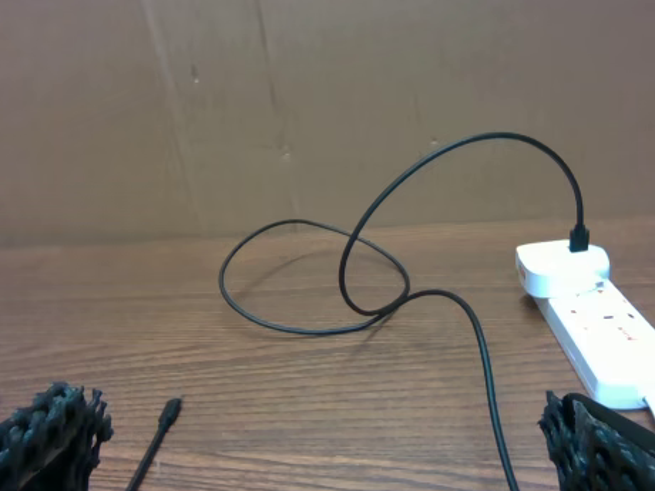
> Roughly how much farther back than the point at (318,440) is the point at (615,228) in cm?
21.6
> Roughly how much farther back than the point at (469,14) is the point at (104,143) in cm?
15.3
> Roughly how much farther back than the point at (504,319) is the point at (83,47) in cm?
19.0
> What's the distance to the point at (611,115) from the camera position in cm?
51.4
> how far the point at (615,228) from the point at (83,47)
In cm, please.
69.6
